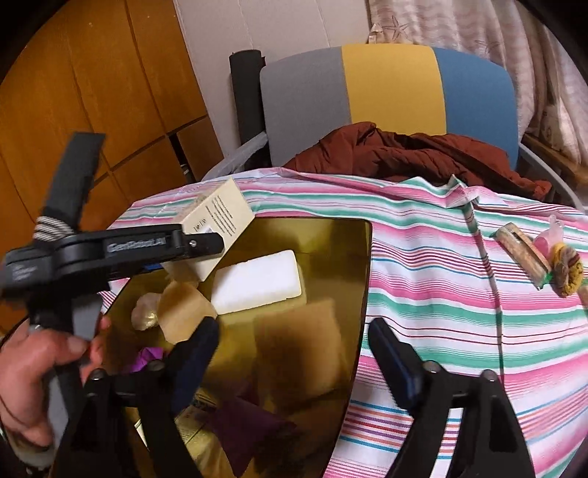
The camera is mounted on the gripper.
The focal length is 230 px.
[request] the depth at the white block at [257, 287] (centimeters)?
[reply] 22.0 cm
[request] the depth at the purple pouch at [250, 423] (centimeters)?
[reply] 12.0 cm
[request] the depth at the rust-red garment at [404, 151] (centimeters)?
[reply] 39.7 cm
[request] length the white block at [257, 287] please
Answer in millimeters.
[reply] 95 mm
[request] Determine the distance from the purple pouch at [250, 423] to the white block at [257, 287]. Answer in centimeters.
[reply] 13.0 cm
